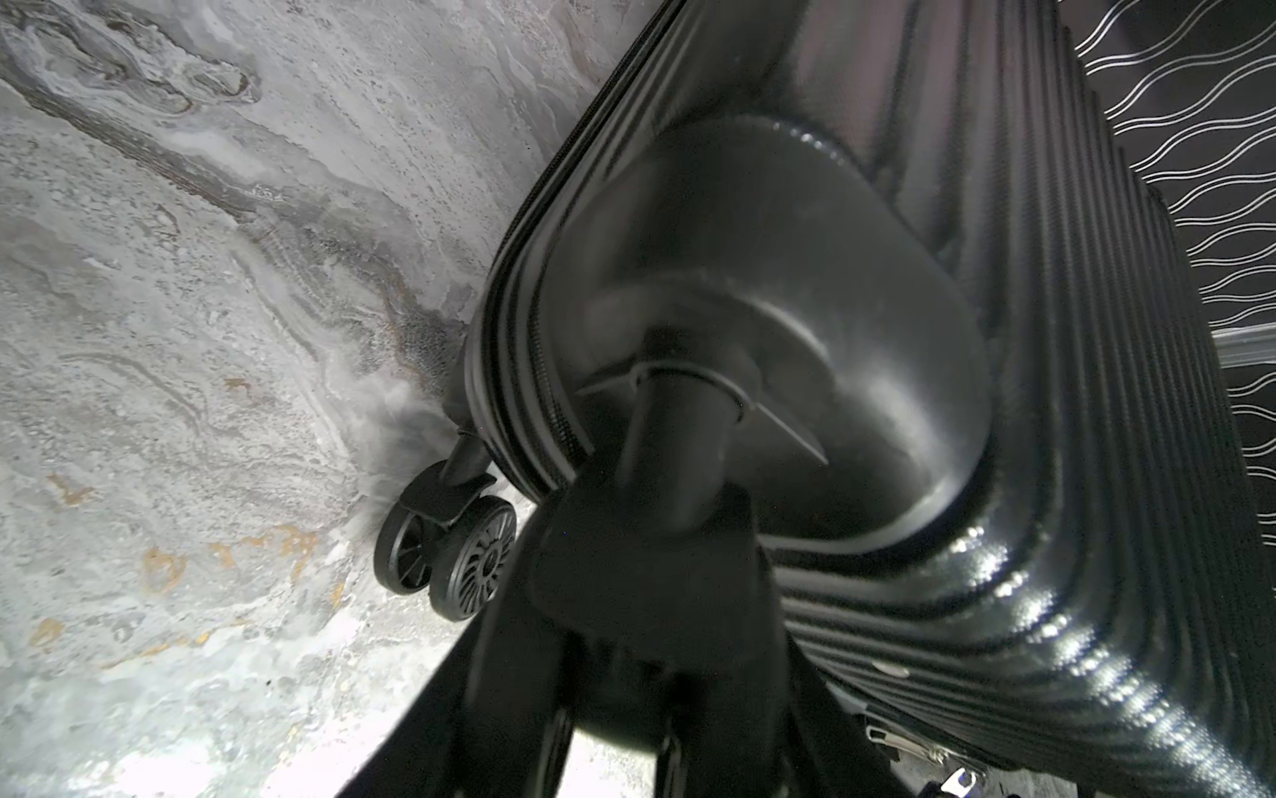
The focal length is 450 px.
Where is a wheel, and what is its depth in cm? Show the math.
Position in the image: (409, 536)
Edges: (376, 542), (432, 558)
Apparent span = √((432 − 376)² + (558 − 542)²) = 58 px
Actual span ≈ 2.6 cm
Depth = focal length × actual span / apparent span = 450 × 2.6 / 58 = 20.2 cm
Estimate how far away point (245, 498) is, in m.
0.20
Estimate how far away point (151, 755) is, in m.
0.17
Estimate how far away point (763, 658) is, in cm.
6.2
